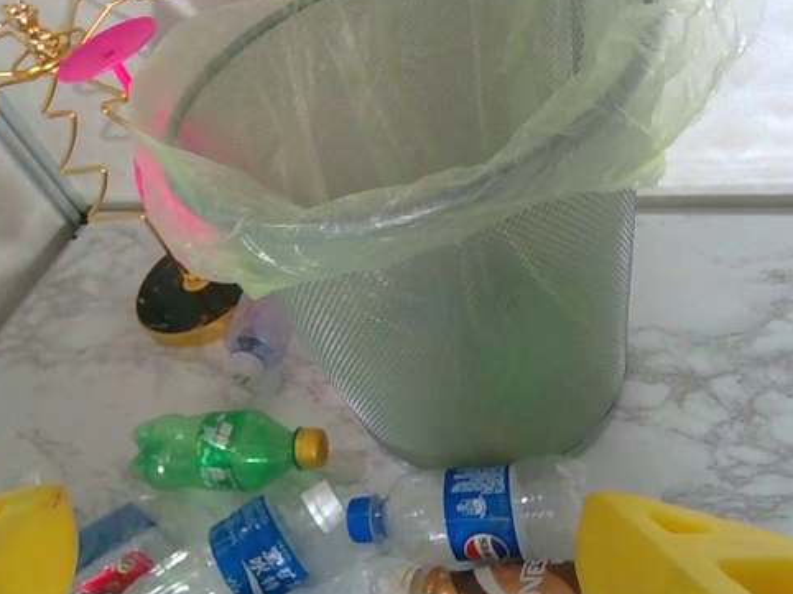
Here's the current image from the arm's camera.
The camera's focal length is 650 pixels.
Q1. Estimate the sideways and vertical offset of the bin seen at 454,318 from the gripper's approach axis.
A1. Right: 6.1 cm and down: 7.7 cm.

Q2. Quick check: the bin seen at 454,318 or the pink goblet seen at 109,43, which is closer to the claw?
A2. The bin.

